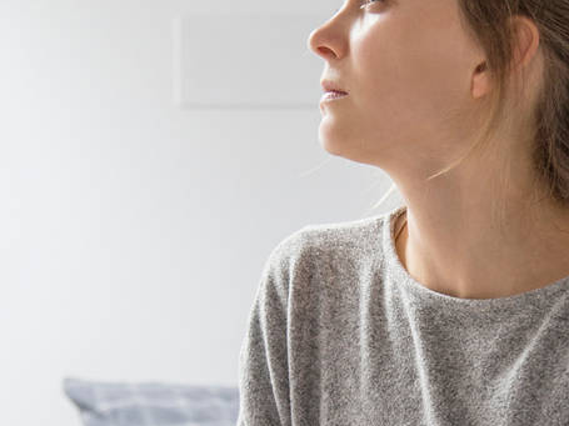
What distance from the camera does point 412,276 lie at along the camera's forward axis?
125cm

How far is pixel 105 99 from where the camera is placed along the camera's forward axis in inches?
115

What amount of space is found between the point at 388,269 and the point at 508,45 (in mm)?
237

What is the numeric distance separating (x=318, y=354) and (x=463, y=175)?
0.73ft

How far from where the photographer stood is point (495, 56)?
1181 millimetres

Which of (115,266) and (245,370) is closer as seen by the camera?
(245,370)

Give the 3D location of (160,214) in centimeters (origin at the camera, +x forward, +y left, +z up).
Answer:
(297, 27, 0)

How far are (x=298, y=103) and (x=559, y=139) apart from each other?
6.03 ft

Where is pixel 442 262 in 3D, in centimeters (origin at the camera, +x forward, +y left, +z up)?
(122, -14, -5)

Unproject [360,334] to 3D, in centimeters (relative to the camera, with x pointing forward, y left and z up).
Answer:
(125, -7, -11)

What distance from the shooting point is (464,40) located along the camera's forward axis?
118 cm

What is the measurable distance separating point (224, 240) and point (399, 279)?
5.84ft

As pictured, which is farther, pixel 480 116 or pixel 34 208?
pixel 34 208

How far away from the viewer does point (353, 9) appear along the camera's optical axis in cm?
122

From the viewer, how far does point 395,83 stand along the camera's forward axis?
1.18m

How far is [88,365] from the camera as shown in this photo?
2.93 meters

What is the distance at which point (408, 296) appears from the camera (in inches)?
48.1

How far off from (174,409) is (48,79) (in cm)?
78

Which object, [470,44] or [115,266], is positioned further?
[115,266]

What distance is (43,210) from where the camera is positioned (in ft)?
9.51

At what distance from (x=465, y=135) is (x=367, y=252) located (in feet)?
0.58
